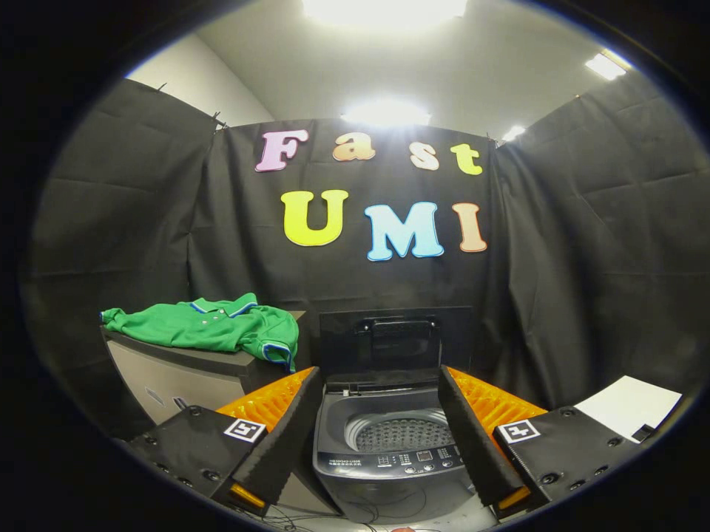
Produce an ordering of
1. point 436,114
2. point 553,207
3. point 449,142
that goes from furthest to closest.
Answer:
point 436,114
point 449,142
point 553,207

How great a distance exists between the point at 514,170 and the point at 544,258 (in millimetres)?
682

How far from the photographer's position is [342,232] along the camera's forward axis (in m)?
1.14

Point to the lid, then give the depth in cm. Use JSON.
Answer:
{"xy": [392, 343], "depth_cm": 50.7}

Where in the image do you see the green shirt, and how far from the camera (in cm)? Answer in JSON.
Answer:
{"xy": [214, 325], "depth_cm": 33.3}

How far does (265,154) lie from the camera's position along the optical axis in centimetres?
113.0

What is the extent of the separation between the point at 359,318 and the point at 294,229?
0.76 meters

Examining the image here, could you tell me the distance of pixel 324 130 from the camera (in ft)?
3.93

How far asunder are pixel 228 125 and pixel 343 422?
71.21 inches

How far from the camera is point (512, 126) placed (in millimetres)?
2006

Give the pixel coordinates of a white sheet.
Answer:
[629, 406]

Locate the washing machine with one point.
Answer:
(392, 465)

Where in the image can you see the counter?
(181, 369)

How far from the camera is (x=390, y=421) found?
1.620ft

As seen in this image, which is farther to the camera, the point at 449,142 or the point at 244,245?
the point at 449,142

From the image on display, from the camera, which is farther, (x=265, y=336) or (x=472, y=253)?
(x=472, y=253)

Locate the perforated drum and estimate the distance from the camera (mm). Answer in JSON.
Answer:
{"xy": [401, 434], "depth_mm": 466}

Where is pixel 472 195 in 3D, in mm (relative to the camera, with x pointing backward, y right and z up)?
(-1182, 641, 463)

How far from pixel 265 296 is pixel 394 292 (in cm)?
60.4

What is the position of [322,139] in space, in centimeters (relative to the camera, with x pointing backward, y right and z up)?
(-118.9, -21.1, 81.9)

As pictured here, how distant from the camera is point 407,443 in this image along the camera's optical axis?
44.5cm

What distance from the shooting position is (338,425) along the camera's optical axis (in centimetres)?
43.5

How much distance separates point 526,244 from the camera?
0.98 m
